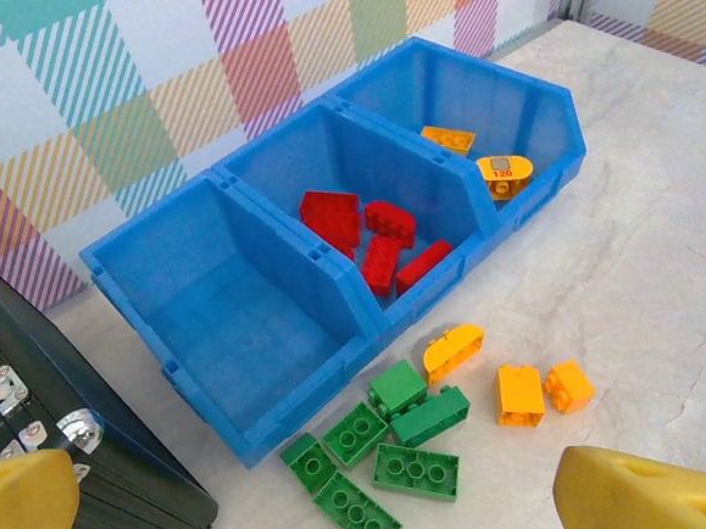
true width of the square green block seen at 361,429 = 5 centimeters
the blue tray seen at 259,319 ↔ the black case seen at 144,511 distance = 24 centimeters
